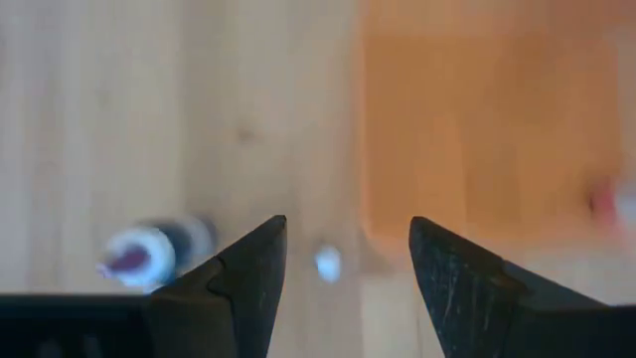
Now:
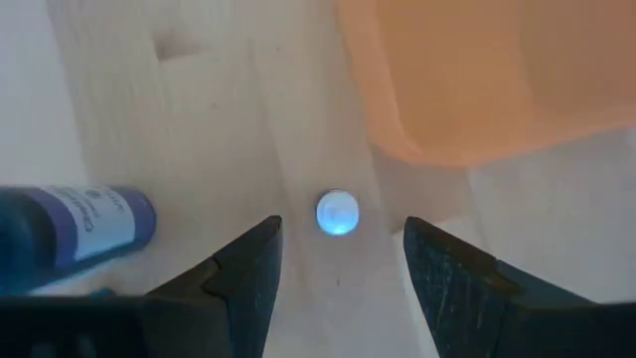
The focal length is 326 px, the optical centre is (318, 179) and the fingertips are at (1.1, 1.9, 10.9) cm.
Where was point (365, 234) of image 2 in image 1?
[342, 285]
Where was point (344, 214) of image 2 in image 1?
[332, 264]
